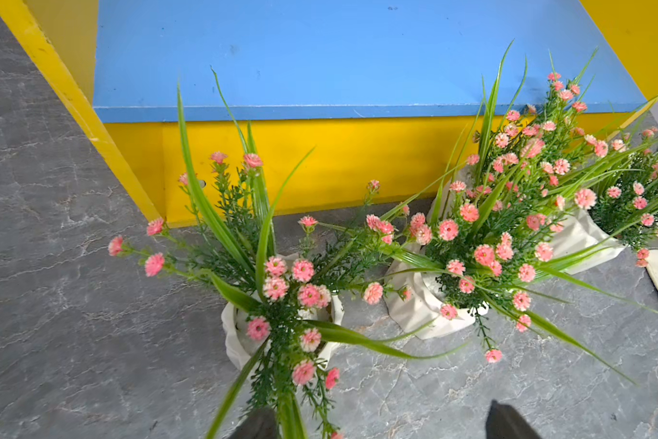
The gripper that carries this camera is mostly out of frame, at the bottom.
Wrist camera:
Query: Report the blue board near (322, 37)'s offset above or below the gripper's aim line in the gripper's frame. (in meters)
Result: up by 0.108 meters
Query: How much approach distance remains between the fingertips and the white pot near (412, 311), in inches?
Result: 6.8 inches
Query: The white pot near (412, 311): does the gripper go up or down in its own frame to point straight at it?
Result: down
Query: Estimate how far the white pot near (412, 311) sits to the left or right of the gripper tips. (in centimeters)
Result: right by 3.3 centimeters
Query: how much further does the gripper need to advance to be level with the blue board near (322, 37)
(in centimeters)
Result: 23.6 centimeters
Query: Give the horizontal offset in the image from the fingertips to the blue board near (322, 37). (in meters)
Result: left by 0.042 meters
